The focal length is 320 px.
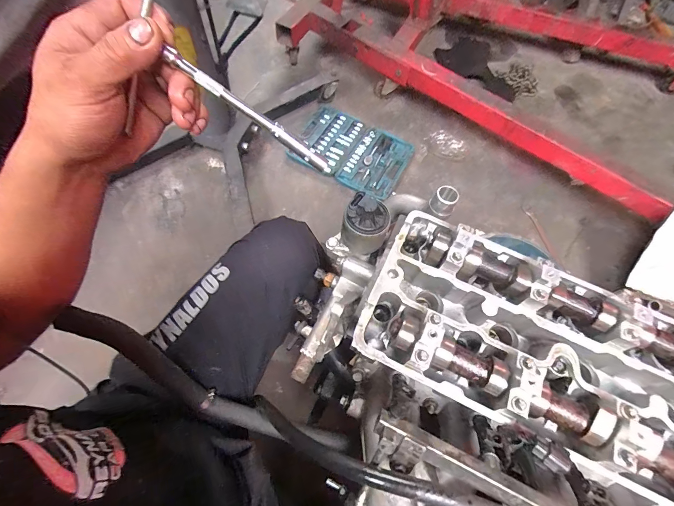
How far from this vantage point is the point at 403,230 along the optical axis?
0.394 m

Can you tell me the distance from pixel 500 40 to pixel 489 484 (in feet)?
6.066

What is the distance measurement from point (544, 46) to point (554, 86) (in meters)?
0.244

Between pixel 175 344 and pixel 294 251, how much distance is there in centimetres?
19.8

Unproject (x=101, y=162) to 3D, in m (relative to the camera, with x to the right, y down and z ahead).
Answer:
(-0.178, -0.068, 0.240)

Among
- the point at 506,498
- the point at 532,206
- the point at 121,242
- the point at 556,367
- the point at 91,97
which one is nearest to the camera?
the point at 91,97

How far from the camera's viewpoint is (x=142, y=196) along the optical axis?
3.201 ft

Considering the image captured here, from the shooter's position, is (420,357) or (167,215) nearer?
(420,357)

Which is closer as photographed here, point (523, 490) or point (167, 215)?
point (523, 490)

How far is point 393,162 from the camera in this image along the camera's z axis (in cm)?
111.1

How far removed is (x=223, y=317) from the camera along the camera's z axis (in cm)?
42.3

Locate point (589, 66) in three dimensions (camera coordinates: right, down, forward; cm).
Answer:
(118.0, -87.3, 148.4)

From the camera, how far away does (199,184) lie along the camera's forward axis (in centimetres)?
103.6

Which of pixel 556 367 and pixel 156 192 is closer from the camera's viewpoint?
pixel 556 367

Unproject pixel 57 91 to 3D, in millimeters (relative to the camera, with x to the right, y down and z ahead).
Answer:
(-171, -99, 194)

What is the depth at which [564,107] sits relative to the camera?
4.513ft

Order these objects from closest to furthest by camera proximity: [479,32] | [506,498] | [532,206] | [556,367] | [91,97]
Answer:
1. [91,97]
2. [506,498]
3. [556,367]
4. [532,206]
5. [479,32]

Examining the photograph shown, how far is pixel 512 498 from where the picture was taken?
0.859ft

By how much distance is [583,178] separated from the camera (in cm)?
100.1

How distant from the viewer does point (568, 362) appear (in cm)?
32.8

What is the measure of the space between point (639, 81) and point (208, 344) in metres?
2.104

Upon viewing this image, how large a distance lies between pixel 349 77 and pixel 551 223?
902 millimetres

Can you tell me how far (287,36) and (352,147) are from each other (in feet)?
1.702
